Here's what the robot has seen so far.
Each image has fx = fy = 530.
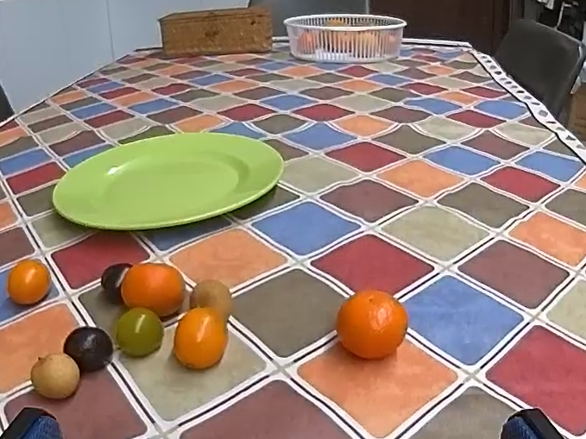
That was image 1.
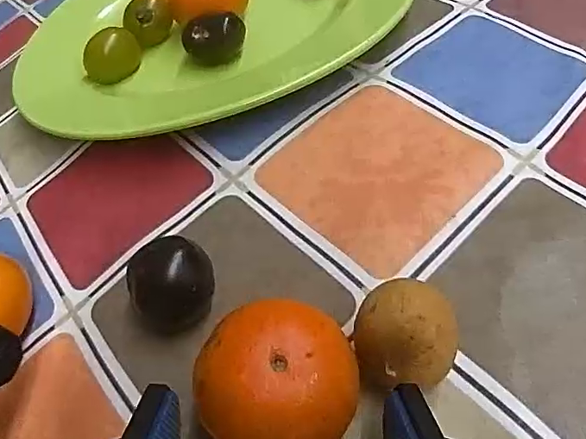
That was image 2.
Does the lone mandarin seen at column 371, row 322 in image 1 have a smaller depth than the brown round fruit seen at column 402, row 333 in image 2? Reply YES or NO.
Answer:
NO
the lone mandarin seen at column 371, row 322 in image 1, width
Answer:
~3.8 cm
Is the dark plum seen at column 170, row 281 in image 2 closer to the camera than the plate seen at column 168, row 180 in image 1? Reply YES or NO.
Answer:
YES
